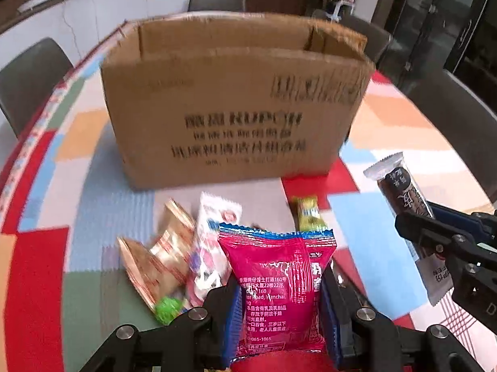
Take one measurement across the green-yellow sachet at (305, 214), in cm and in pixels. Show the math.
Actual span: about 2.4 cm
Edge pixels: (295, 217), (319, 211)
Span in the image = sqrt((319 - 295)^2 + (217 - 211)^2) = 25 px
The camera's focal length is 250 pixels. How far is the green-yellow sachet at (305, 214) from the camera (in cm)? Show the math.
Depth = focal length * actual span / span in the image = 250 * 2.4 / 25 = 24.0 cm
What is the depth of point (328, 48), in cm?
24.8
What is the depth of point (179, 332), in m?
0.067
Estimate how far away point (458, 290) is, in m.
0.090
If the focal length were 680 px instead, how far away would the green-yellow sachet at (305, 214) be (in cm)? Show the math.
Depth = focal length * actual span / span in the image = 680 * 2.4 / 25 = 65.3 cm
